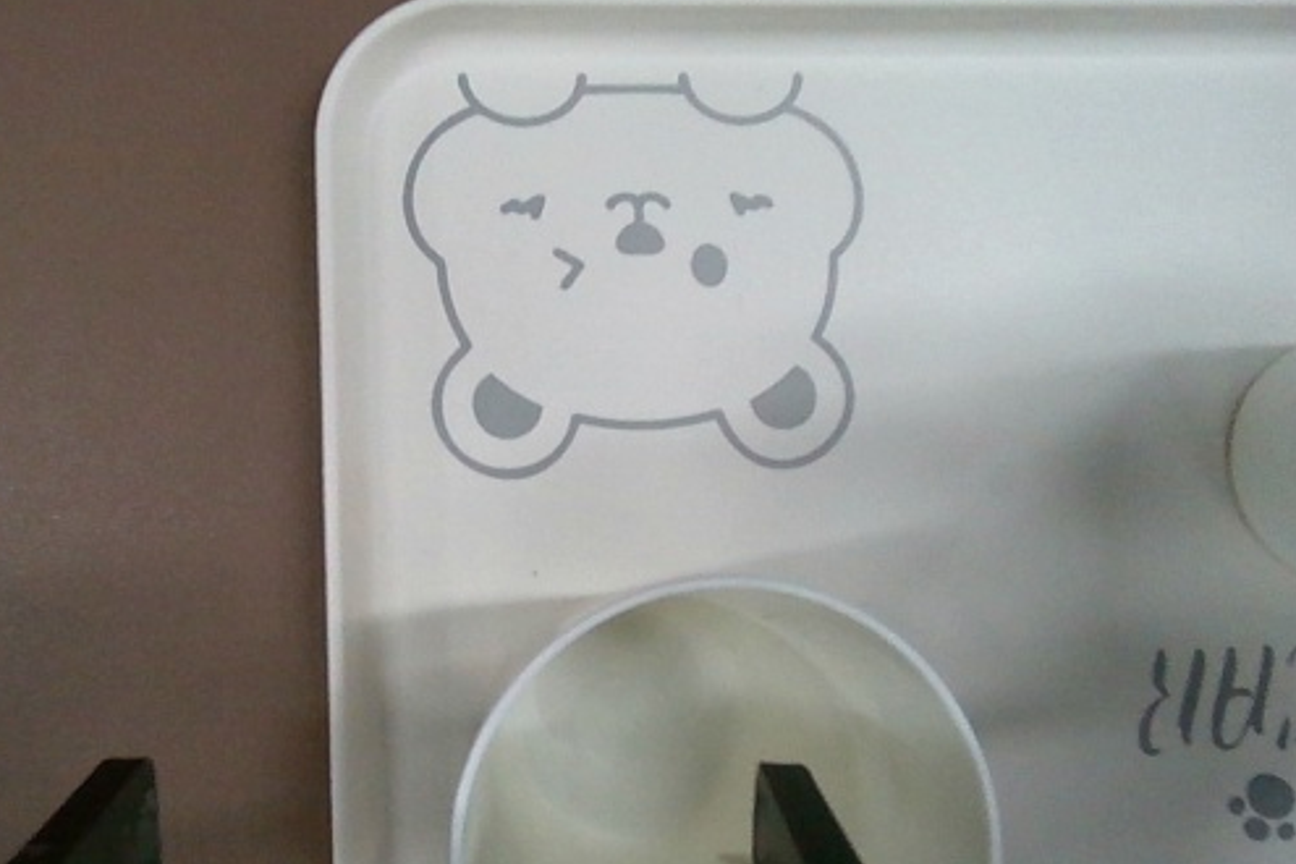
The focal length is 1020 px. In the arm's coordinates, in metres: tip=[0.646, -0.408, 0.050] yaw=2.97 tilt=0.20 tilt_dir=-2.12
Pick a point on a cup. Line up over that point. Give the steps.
Cup: at (1286, 451)
Spot straight below the gripper: (455, 819)
Offset right in the image ≈ 0.178 m
Offset up in the image ≈ 0.059 m
Image right, in the arm's axes = (cos(yaw), sin(yaw)) = (cos(2.97), sin(2.97)) = (-0.985, 0.171)
Image up, in the arm's axes = (-sin(yaw), cos(yaw)) = (-0.171, -0.985)
Move = offset right × image right + offset up × image up = 0.178 × (-0.985, 0.171) + 0.059 × (-0.171, -0.985) = (-0.185, -0.028) m
New position = tip + move = (0.646, -0.408) + (-0.185, -0.028) = (0.461, -0.436) m
Length of the move = √((-0.185)² + (-0.028)²) = 0.187 m
Lined up before the move (within 0.02 m)? 0.187 ≥ 0.02, so no
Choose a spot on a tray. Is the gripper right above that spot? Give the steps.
Tray: at (886, 305)
Spot straight below the gripper: (455, 819)
Offset right in the image ≈ 0.099 m
Offset up in the image ≈ 0.095 m
Image right, in the arm's axes = (cos(yaw), sin(yaw)) = (cos(2.97), sin(2.97)) = (-0.985, 0.171)
Image up, in the arm's axes = (-sin(yaw), cos(yaw)) = (-0.171, -0.985)
Move = offset right × image right + offset up × image up = 0.099 × (-0.985, 0.171) + 0.095 × (-0.171, -0.985) = (-0.114, -0.077) m
New position = tip + move = (0.646, -0.408) + (-0.114, -0.077) = (0.532, -0.485) m
Length of the move = √((-0.114)² + (-0.077)²) = 0.138 m
Lined up (within 0.02 m)? 0.138 ≥ 0.02, so no
